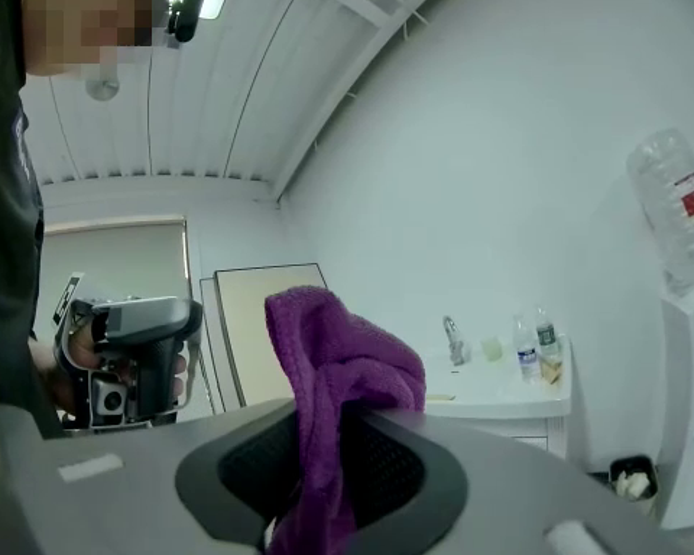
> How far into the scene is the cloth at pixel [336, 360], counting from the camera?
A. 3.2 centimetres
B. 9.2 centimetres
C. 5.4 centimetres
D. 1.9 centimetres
B. 9.2 centimetres
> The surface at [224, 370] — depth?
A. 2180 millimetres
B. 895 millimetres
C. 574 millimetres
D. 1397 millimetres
D. 1397 millimetres
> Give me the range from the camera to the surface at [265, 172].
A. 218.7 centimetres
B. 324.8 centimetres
A. 218.7 centimetres
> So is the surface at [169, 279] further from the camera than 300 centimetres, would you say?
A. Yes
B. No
B. No
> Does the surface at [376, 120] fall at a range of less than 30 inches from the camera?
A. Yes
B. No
B. No
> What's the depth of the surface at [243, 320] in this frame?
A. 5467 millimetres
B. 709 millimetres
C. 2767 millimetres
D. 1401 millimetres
D. 1401 millimetres
